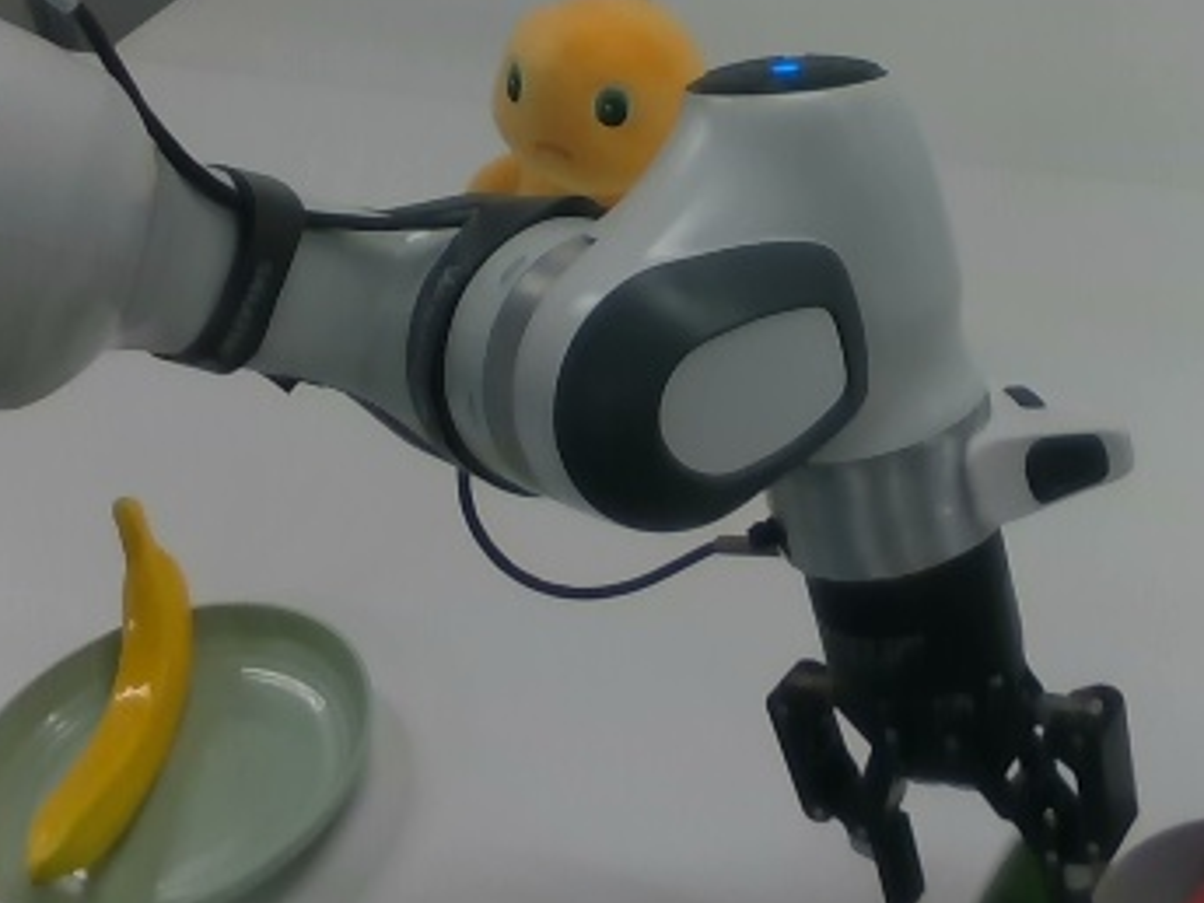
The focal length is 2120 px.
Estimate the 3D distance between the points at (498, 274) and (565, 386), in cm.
6.3
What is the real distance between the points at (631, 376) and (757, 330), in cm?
4.3
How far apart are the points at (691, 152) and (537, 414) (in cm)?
9.9
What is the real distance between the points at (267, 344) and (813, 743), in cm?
27.7
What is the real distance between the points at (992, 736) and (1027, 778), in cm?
3.2
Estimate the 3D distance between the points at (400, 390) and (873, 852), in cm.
27.8
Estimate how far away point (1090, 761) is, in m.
0.759
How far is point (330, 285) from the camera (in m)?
0.707
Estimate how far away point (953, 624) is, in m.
0.750
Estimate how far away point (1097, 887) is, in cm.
80.3
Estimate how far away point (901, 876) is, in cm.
83.8
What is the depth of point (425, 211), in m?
0.747
